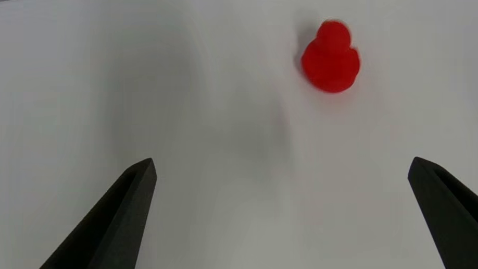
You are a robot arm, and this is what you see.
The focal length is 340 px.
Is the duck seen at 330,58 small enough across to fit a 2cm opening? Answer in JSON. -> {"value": false}
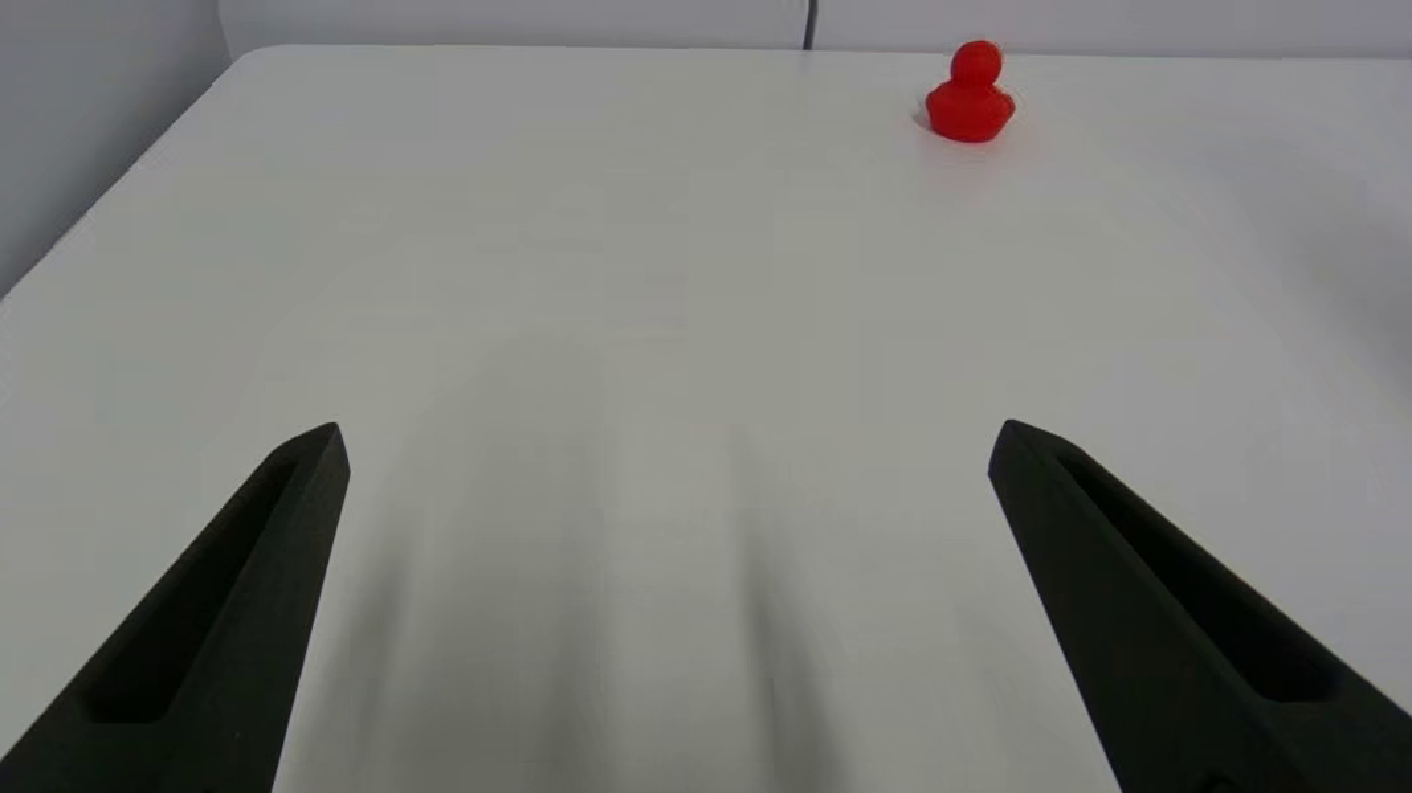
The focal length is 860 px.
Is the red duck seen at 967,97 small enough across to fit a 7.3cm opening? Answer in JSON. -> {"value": true}
